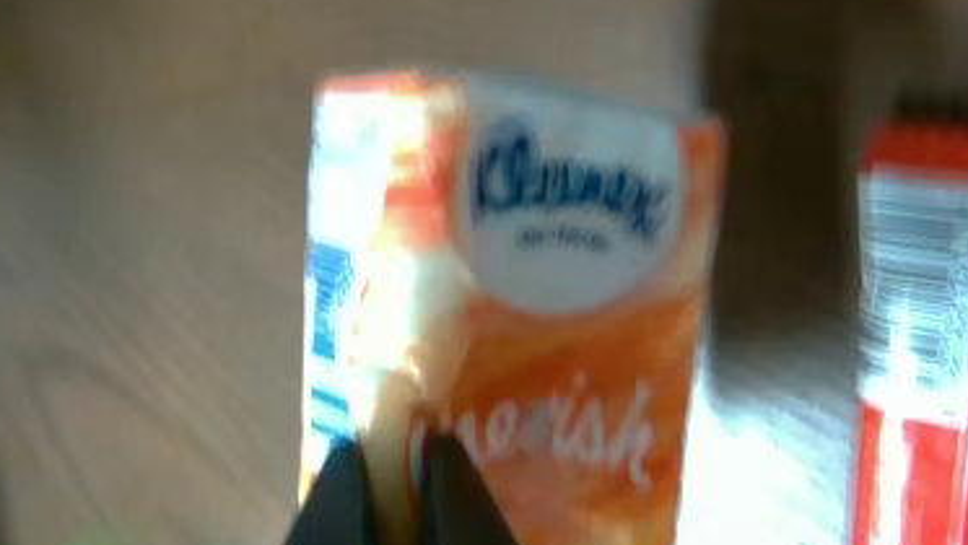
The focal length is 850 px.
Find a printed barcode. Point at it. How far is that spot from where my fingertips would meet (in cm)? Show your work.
Where the fingertips would meet: at (377, 505), depth ~ 9.5 cm
Printed barcode: at (925, 216), depth ~ 11.5 cm
Ahead = object depth - fingertip depth = 11.5 - 9.5 = 2.0 cm
Right of the fingertips ~ 7.6 cm
Down from the fingertips ~ -3.2 cm
Straight-line distance = sqrt(ahead**2 + right**2 + down**2) = sqrt(2.0**2 + 7.6**2 + (-3.2)**2) = 8.5 cm
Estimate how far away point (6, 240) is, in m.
0.319
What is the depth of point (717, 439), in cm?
15.0
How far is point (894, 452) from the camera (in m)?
0.121
